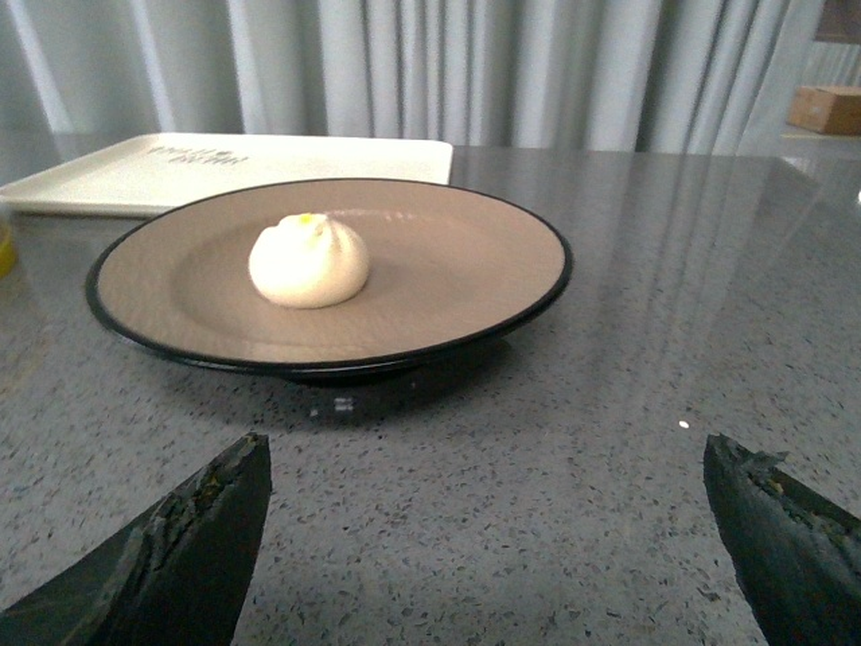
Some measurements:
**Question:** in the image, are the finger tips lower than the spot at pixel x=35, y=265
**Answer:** Yes.

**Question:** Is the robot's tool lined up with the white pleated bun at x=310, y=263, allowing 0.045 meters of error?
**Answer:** No

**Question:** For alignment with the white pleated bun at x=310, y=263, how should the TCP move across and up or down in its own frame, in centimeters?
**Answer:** It's 6.4 centimeters left and 2.6 centimeters down.

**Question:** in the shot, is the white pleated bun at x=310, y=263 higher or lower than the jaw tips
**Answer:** The white pleated bun at x=310, y=263 is higher in the shot.

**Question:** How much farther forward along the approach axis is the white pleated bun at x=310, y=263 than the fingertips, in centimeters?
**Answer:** The white pleated bun at x=310, y=263 is 15.1 centimeters ahead.

